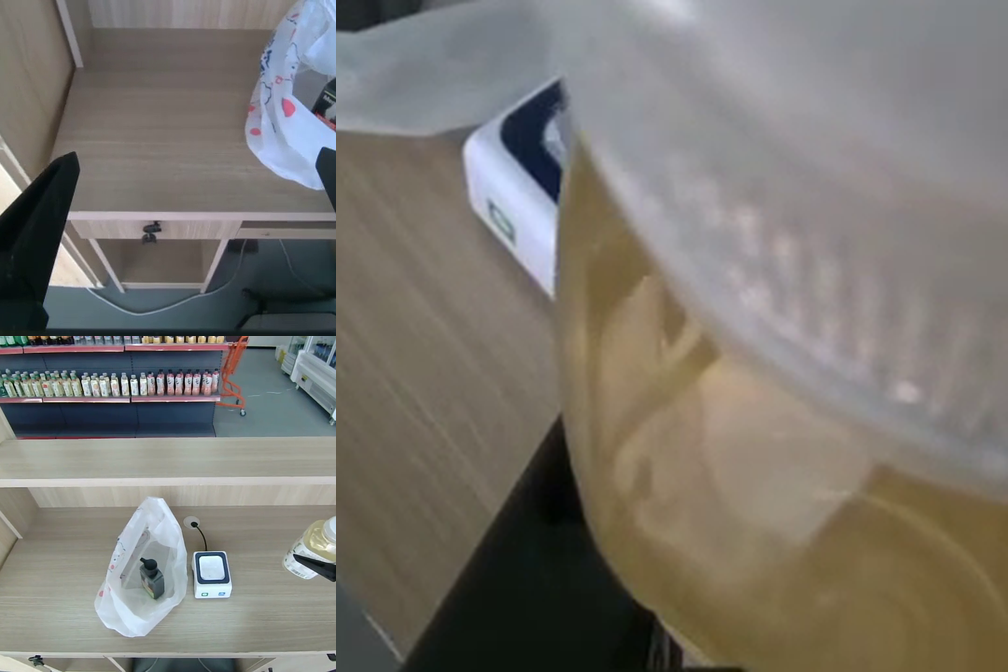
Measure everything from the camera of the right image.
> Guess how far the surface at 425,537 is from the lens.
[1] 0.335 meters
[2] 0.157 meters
1
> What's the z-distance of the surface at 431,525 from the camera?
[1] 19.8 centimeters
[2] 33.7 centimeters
2
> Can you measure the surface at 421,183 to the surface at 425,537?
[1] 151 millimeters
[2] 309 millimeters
1
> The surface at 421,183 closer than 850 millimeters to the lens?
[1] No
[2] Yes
2
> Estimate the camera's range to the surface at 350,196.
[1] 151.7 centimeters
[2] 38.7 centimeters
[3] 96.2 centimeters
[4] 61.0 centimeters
2
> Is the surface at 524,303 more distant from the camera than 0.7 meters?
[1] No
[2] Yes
1
